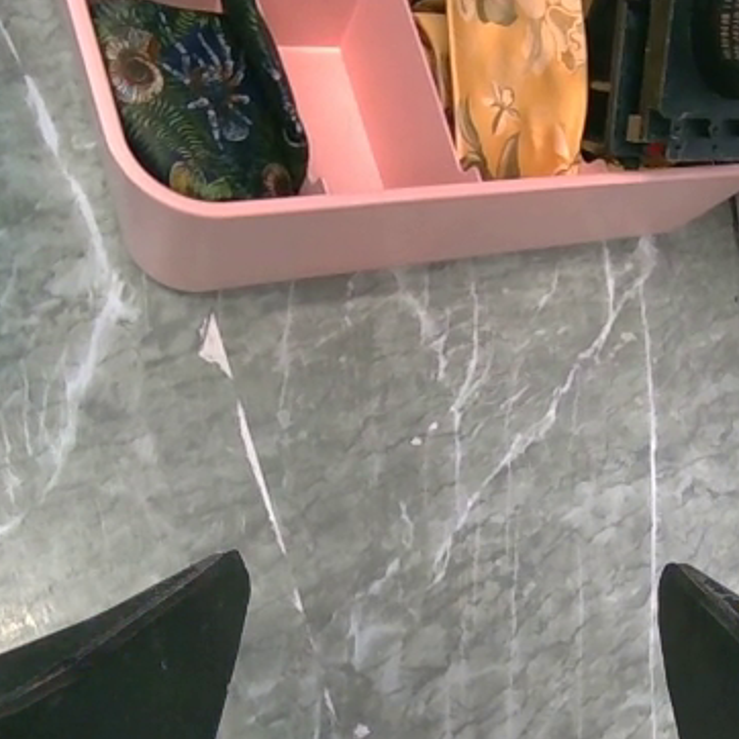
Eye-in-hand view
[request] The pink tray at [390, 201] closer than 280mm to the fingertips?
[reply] Yes.
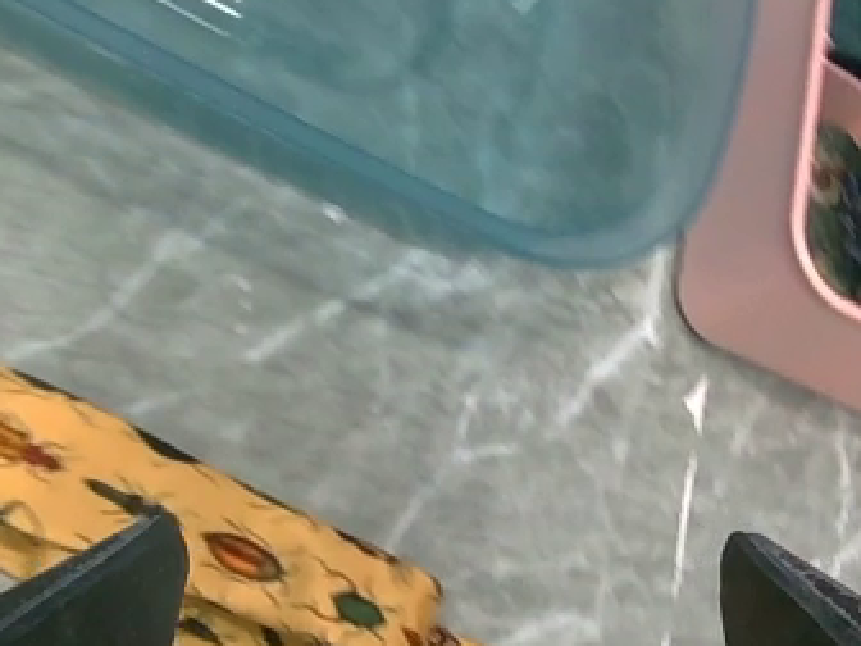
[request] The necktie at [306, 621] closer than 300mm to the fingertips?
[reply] Yes.
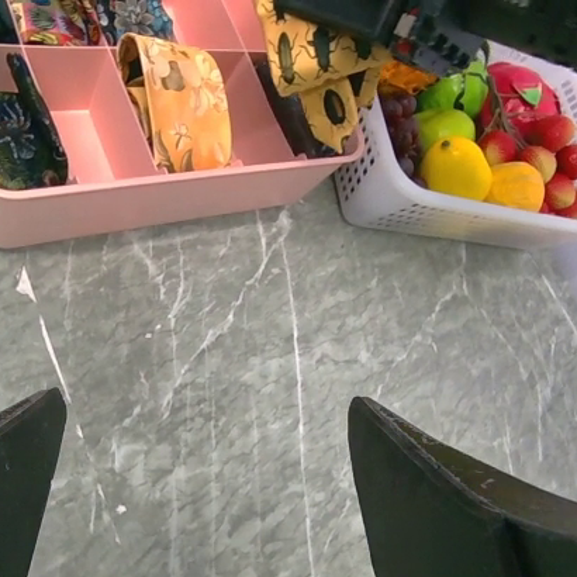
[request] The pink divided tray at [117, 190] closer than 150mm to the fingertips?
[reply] No.
